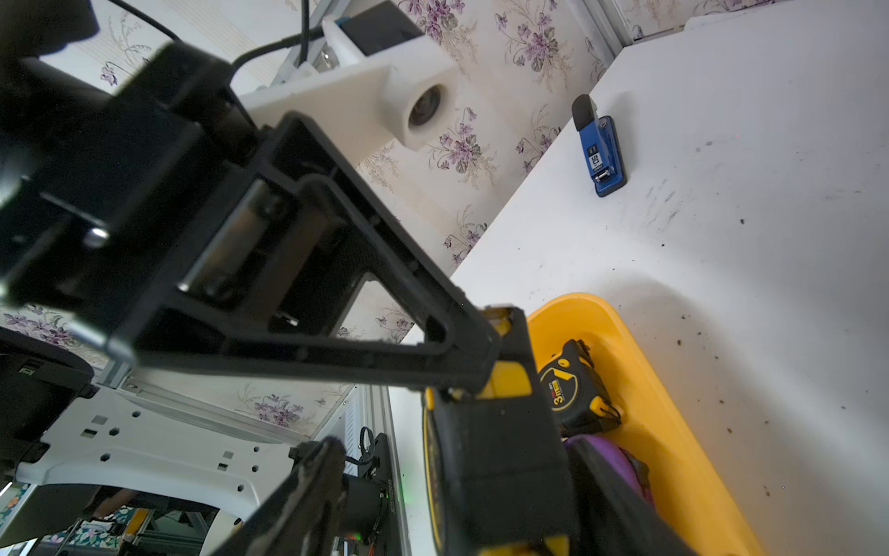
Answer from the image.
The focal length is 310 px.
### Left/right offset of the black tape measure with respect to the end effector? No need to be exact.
11cm to the right

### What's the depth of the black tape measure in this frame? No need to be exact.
25cm

